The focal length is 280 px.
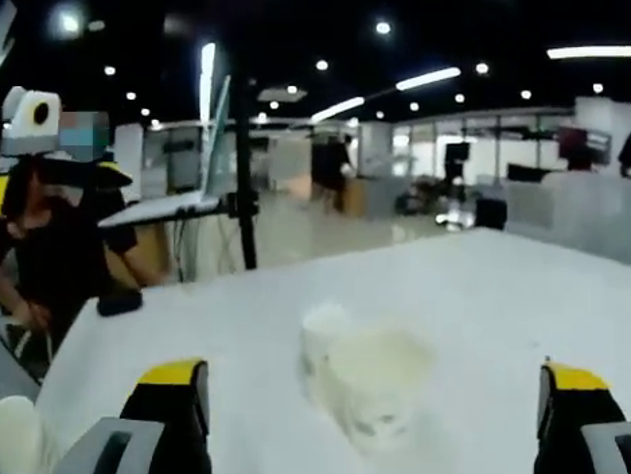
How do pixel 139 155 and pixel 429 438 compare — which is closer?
pixel 429 438

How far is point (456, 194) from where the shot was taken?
485.3cm

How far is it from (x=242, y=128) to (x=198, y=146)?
20.137 ft

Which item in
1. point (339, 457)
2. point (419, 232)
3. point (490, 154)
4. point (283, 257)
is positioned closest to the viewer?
point (339, 457)

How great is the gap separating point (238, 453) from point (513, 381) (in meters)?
0.27

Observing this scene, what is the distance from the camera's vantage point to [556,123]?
3.48 m

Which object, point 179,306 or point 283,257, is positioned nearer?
point 179,306

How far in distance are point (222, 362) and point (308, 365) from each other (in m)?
0.12

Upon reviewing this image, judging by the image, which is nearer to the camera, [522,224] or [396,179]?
[522,224]

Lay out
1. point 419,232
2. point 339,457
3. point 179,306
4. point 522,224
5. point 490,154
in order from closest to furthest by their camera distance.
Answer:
point 339,457, point 179,306, point 522,224, point 419,232, point 490,154

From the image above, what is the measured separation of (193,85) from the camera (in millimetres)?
4330

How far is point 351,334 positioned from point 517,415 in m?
0.17

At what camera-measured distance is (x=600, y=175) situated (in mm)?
528

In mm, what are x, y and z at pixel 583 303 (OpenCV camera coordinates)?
(446, 116, 314)

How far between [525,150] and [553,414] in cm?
584.6

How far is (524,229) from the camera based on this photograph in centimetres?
158.0

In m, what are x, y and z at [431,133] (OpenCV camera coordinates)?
(2.251, -2.102, 5.122)

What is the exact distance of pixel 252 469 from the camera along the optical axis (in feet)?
0.52

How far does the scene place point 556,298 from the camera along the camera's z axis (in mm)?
352

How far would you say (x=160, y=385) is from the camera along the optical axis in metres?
0.08

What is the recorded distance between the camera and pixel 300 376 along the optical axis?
0.889 feet

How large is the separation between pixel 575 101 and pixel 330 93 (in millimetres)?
4679

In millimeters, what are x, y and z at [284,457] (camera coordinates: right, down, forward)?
(-33, 167, 171)
